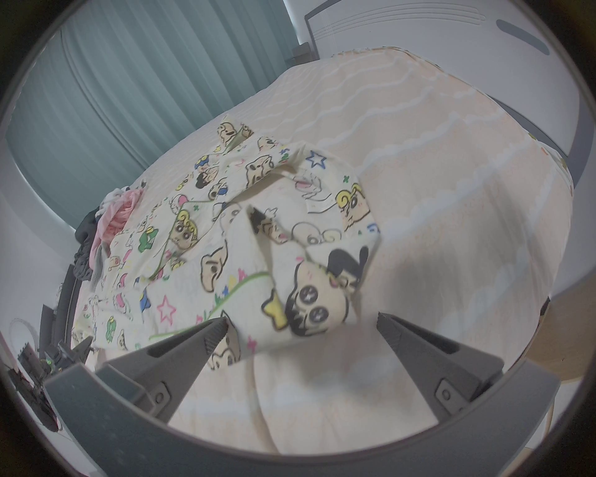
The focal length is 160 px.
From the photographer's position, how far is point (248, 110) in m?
0.523

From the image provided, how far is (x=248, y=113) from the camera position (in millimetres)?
482

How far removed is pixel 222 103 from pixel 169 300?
5.184ft

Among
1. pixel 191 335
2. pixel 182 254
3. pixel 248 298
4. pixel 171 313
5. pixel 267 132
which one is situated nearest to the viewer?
pixel 191 335

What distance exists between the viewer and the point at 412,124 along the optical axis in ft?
0.474

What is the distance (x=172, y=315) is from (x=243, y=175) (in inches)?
6.58

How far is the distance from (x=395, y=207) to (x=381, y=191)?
0.021 m

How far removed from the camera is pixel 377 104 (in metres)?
0.177

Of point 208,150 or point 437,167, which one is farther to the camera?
point 208,150

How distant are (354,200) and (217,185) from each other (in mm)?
182

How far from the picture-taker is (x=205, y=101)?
95.1 cm

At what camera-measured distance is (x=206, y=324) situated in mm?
73

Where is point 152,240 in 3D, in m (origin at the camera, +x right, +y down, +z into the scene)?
(-0.246, 0.002, 0.214)

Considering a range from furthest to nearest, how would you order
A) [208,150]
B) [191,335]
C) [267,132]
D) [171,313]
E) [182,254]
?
[208,150] > [267,132] > [182,254] > [171,313] > [191,335]

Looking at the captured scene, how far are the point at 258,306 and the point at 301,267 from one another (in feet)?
0.106

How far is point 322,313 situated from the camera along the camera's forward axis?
0.257 ft

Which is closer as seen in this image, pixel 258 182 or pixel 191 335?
pixel 191 335

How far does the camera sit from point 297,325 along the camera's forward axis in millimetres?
77

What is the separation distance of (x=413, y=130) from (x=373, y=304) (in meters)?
0.197

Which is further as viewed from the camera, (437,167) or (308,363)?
(437,167)

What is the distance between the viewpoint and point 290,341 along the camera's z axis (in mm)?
77

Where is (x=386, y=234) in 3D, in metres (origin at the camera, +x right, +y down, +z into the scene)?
(0.064, -0.003, 0.107)

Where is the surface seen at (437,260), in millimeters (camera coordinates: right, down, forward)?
(93, 14, 85)
